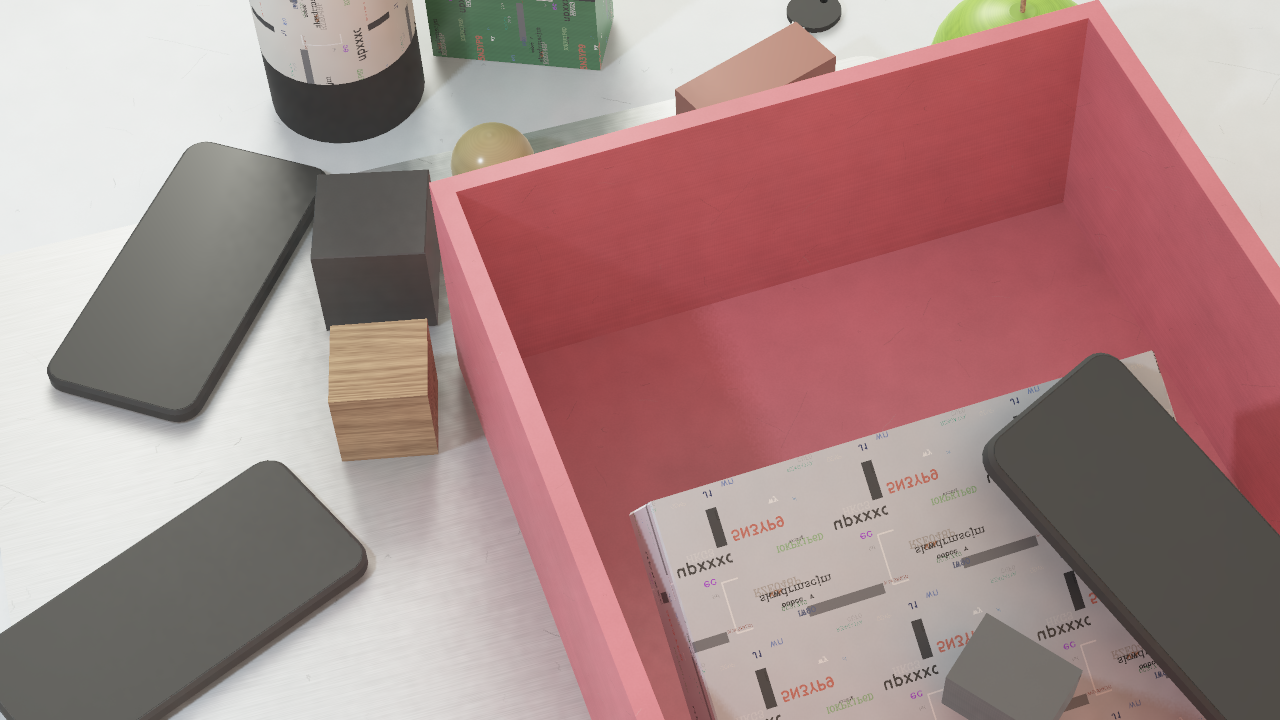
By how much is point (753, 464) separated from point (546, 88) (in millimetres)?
254

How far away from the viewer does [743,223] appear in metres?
1.06

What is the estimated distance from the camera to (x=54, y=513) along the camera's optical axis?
3.426 feet

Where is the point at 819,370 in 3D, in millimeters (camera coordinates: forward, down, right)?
(1071, 5, 79)

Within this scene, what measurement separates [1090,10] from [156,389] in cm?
44.1

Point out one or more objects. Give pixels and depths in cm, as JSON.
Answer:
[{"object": "block", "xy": [1008, 677], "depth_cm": 83.9}]

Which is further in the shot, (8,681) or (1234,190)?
(1234,190)

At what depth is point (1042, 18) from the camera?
1036 mm

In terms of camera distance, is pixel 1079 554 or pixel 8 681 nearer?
pixel 1079 554

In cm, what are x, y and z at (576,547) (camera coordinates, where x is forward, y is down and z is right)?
(87.6, 6.8, -2.3)

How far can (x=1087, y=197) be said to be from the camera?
109.5 centimetres

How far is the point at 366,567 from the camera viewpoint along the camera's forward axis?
40.00 inches

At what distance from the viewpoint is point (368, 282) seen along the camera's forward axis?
1.07 meters

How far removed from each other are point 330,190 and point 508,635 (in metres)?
0.23

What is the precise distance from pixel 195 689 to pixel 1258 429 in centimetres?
44.4

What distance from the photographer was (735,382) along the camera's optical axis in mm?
1069

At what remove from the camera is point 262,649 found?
996 millimetres

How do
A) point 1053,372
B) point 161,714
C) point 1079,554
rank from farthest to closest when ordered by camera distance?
point 1053,372
point 161,714
point 1079,554
